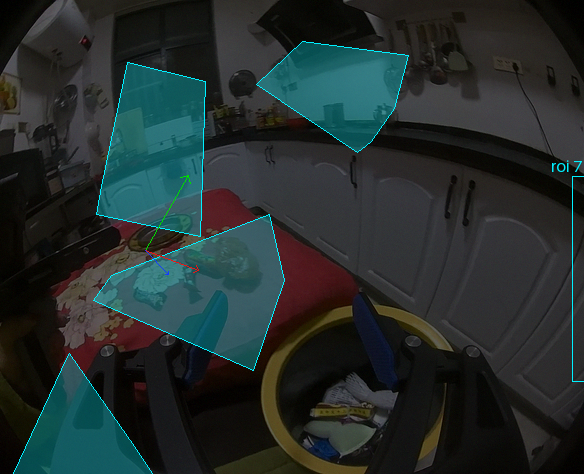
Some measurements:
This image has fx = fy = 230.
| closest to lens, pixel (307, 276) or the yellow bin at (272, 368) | the yellow bin at (272, 368) |
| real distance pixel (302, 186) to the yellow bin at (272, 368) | 1028 millimetres |
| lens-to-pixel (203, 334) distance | 83 millimetres |
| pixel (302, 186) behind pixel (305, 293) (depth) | 858 millimetres |
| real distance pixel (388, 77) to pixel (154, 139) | 2018 millimetres |
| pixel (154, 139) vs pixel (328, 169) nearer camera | pixel (328, 169) |
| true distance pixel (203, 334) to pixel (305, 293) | 247 millimetres |
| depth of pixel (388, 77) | 921 millimetres |
